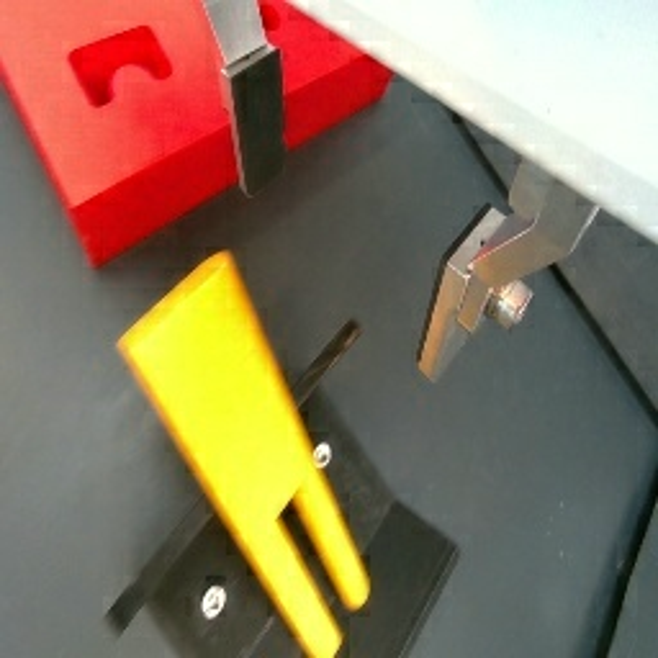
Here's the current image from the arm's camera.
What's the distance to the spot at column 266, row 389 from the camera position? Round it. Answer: About 6 in.
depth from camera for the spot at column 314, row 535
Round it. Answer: About 7 in.
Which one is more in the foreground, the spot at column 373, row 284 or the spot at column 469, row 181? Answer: The spot at column 373, row 284.
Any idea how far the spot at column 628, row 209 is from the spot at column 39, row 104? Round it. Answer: About 9 in.
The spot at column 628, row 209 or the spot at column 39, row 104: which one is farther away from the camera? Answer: The spot at column 39, row 104.
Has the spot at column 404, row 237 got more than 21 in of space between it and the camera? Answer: No.
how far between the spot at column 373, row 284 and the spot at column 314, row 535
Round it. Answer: About 5 in.
